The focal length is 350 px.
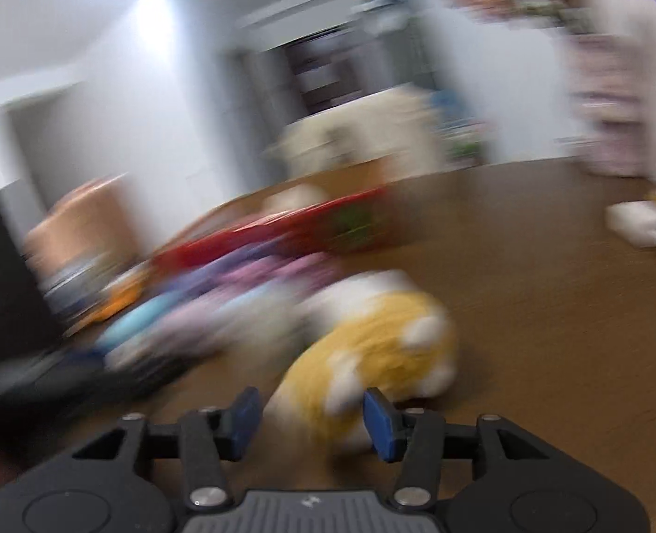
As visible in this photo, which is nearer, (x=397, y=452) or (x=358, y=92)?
(x=397, y=452)

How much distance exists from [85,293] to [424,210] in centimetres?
68.7

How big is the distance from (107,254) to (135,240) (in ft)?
0.304

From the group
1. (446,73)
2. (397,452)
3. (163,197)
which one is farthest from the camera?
(163,197)

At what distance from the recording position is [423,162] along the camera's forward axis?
1047 mm

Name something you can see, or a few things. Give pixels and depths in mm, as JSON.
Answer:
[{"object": "yellow-and-white plush toy", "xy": [372, 341], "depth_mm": 146}]

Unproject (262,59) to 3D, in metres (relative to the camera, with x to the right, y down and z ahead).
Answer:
(-0.827, -2.798, 3.994)

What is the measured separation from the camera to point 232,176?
289.9 cm

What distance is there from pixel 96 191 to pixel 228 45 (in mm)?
3456

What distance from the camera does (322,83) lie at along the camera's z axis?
167.45 inches

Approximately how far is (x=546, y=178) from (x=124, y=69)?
3.416 metres

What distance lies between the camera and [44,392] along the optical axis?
0.379ft

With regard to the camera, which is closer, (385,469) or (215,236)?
(385,469)

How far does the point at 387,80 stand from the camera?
2.642 meters

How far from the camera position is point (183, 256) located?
44.2cm

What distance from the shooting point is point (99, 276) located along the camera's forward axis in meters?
0.633

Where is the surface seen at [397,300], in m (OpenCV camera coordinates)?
(0.033, 0.016, 0.164)

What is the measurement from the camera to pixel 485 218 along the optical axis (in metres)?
0.384
